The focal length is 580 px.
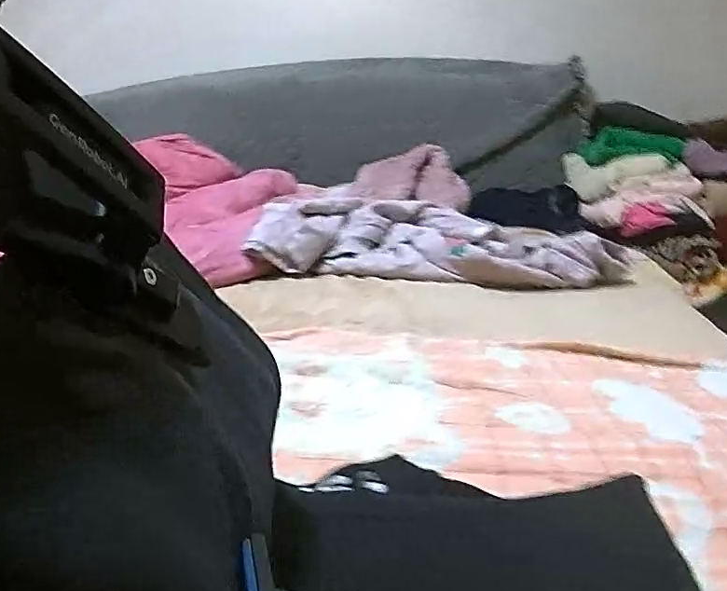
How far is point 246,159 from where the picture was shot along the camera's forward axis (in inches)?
81.08

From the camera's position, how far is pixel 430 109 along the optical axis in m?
2.028

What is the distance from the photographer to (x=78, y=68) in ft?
7.360

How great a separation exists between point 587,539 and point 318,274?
0.852 meters

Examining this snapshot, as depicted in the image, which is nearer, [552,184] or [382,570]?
[382,570]

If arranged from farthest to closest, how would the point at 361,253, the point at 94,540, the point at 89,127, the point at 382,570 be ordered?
1. the point at 361,253
2. the point at 382,570
3. the point at 89,127
4. the point at 94,540

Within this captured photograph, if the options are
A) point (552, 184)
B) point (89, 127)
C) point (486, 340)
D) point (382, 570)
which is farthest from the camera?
point (552, 184)

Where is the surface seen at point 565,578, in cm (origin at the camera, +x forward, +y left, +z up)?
(23.5, -10.2, -12.4)

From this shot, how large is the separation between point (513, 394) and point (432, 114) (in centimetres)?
169.4

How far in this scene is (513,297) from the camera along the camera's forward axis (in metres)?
0.904

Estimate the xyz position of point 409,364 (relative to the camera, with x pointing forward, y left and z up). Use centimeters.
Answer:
(56.9, -4.6, -6.6)

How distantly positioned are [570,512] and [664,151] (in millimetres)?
1652

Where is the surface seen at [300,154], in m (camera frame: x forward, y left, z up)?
(2.052, 0.209, 0.518)

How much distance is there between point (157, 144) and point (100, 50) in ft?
2.807

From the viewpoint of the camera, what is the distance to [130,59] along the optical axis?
2.228m

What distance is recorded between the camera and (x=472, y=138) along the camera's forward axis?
1.998 metres

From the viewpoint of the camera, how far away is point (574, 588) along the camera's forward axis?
22.7 cm

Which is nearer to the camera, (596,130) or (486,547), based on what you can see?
(486,547)

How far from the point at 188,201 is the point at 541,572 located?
46.44 inches

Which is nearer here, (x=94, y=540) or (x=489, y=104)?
(x=94, y=540)

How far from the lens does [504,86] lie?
2012mm

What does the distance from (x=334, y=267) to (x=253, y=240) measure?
0.154 meters

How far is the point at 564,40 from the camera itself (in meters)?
2.079
